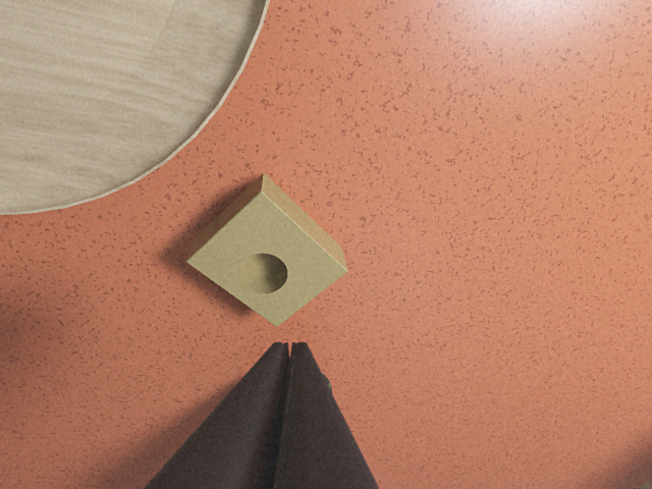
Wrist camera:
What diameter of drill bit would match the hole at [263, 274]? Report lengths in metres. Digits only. 0.025
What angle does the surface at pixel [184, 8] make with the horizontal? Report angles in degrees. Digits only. 12
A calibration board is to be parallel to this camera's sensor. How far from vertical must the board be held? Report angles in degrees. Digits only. 60
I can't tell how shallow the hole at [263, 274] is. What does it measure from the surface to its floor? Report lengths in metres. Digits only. 0.014
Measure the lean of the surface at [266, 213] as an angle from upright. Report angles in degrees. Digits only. 90
